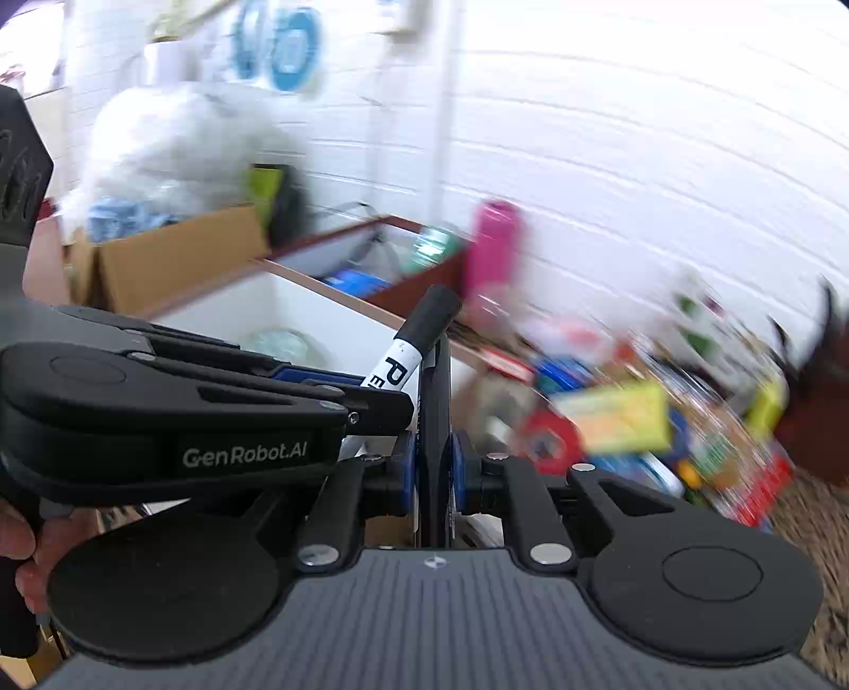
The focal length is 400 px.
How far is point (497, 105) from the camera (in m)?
0.51
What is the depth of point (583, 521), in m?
0.07
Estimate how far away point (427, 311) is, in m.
0.17
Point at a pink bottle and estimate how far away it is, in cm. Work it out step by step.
Position in the image: (491, 267)
Edges: (484, 335), (500, 200)
Apparent span = sqrt((500 - 484)^2 + (335 - 200)^2) = 136 px
True span: about 19.4 cm
Depth = focal length * true span / apparent span = 400 * 19.4 / 136 = 57.1 cm
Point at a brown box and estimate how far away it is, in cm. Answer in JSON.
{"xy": [133, 276], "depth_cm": 52.4}
